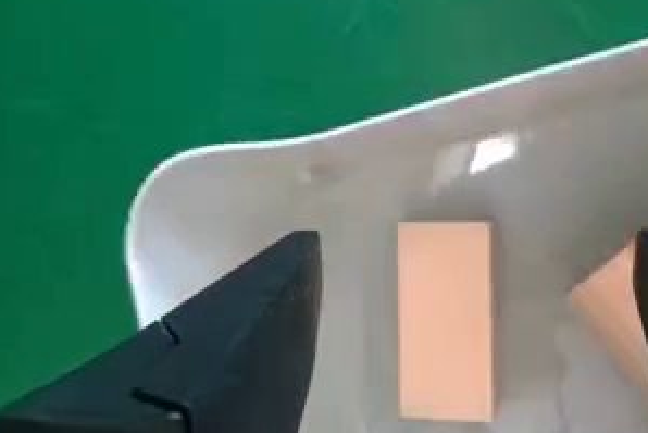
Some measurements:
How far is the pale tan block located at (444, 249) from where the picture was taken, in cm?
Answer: 21.8 centimeters
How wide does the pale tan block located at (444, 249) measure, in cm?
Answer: 2.9 centimeters
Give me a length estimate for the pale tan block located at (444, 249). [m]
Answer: 0.061 meters
